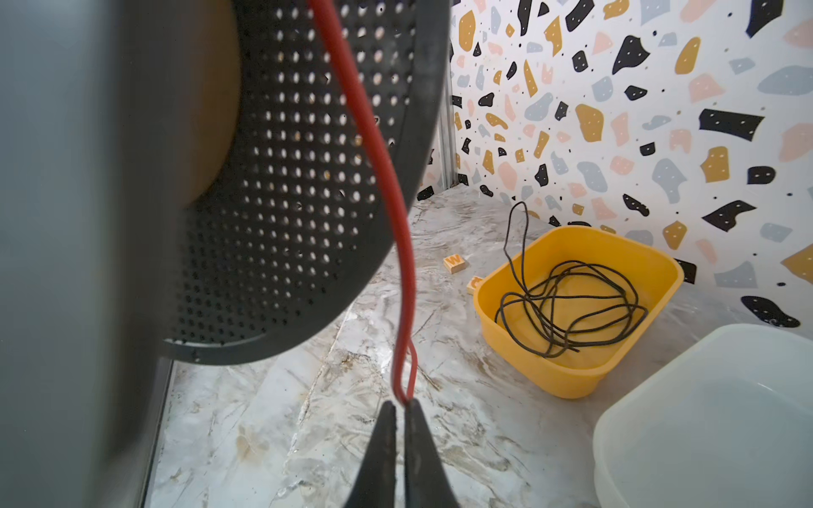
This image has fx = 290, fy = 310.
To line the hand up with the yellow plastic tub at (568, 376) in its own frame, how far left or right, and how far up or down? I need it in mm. Go 166 mm to the right and 138 mm down.
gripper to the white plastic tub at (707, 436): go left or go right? Right, that's it.
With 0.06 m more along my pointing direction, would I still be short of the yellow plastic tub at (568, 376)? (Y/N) Y.
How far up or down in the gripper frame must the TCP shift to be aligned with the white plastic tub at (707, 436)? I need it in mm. The TCP, moving up or down in the gripper's own frame to center on the white plastic tub at (707, 436), needs to go 176 mm down.
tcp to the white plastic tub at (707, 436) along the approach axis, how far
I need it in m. Still 0.100 m.
